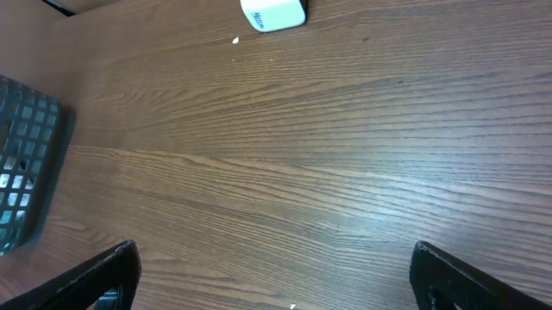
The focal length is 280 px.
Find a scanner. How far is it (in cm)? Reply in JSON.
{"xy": [272, 14], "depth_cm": 41.2}
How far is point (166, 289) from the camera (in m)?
0.430
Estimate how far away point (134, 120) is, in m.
0.562
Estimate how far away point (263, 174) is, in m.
0.397
